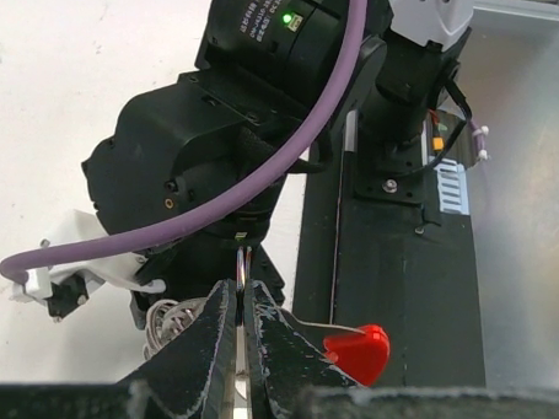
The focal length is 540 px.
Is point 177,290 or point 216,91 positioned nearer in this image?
point 216,91

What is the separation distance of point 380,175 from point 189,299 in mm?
289

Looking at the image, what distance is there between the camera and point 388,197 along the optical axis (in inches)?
20.84

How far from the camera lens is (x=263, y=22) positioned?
248 mm

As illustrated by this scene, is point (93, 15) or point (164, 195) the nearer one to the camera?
point (164, 195)

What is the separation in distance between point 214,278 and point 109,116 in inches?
12.44

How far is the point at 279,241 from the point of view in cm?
49.8

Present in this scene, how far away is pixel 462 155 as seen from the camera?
1.894 feet

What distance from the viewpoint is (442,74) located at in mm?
475

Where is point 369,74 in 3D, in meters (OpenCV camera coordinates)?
(0.043, -0.065, 0.260)

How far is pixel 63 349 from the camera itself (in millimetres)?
416

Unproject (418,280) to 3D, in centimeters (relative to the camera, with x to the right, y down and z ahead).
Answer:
(12.4, 6.5, 48.6)

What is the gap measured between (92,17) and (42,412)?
0.700 m

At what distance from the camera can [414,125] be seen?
0.547 m

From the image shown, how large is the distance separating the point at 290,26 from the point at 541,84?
525 millimetres

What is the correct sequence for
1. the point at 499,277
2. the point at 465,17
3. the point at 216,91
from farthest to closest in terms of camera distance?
the point at 499,277 > the point at 465,17 > the point at 216,91

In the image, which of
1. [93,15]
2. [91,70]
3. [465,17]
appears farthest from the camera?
[93,15]

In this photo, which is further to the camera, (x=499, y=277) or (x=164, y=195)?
(x=499, y=277)

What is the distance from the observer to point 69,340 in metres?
0.421

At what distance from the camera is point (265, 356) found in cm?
9.0

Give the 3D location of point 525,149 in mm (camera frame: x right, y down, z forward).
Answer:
(267, -65, 596)

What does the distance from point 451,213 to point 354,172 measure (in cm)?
10.3

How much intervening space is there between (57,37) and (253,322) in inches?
24.41
